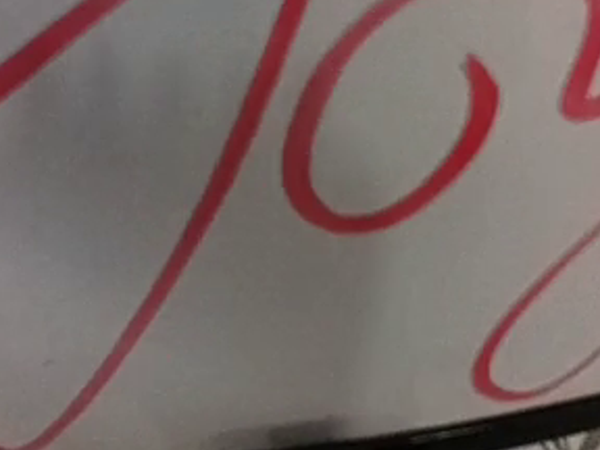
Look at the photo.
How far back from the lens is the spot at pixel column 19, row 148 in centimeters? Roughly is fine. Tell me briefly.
Its depth is about 9cm.
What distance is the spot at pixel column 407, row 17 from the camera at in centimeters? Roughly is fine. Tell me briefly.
Depth: 8cm.
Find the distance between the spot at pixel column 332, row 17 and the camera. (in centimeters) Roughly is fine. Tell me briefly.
That's 8cm.
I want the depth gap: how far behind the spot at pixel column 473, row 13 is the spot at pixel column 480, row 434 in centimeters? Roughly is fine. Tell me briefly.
The spot at pixel column 480, row 434 is 2cm farther back.
